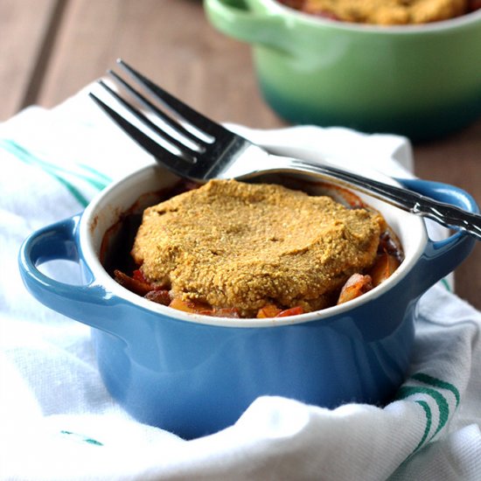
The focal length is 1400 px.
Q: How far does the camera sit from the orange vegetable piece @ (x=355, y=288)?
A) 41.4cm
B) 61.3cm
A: A
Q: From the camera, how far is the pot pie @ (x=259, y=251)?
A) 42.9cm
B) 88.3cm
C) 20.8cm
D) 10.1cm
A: A
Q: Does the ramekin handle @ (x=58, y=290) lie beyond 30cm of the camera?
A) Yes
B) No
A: A
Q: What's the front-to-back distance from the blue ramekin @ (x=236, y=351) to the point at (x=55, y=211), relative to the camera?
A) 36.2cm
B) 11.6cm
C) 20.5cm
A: B
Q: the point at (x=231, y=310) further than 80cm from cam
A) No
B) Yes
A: A
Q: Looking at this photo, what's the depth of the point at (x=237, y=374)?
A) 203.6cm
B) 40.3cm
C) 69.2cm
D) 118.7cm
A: B
